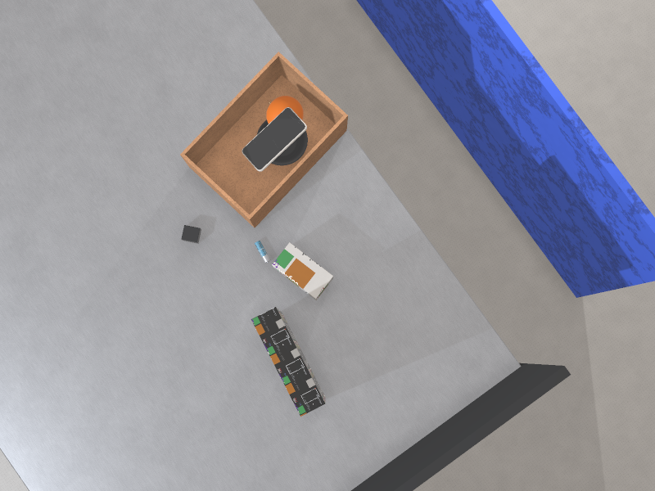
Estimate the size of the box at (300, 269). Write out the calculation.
Real size ~ 12.1 cm
Edges: (280, 254), (325, 288)
Size in pixels = sqrt((325 - 280)**2 + (288 - 254)**2) = 56 px
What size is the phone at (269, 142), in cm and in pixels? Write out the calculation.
Real size ~ 13.9 cm
Edges: (250, 161), (298, 116)
Size in pixels = sqrt((298 - 250)**2 + (161 - 116)**2) = 66 px
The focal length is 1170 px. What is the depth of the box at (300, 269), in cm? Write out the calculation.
Depth = focal length * real size / size in pixels = 1170 * 12.1 / 56 = 252.8 cm
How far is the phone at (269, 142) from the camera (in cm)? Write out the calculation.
Depth = focal length * real size / size in pixels = 1170 * 13.9 / 66 = 246.4 cm
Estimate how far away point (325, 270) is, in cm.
251.5
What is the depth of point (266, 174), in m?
2.609
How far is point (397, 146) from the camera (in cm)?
341.9
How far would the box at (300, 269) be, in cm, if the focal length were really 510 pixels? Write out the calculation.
Depth = focal length * real size / size in pixels = 510 * 12.1 / 56 = 110.2 cm
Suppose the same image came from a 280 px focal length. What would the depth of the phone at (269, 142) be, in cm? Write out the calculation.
Depth = focal length * real size / size in pixels = 280 * 13.9 / 66 = 59.0 cm
